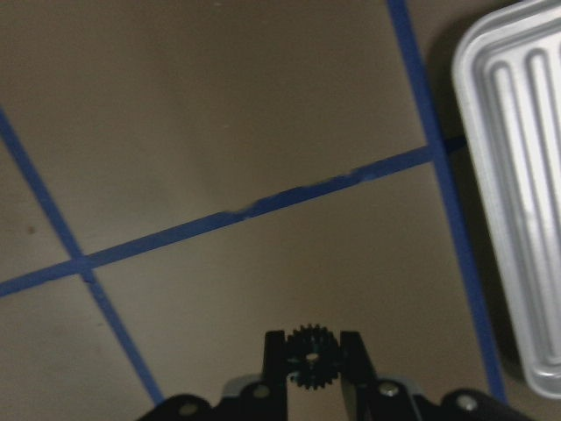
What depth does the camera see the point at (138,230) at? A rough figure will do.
27 centimetres.
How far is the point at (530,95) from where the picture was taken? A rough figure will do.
24 centimetres.
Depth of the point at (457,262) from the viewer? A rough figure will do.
27 centimetres.
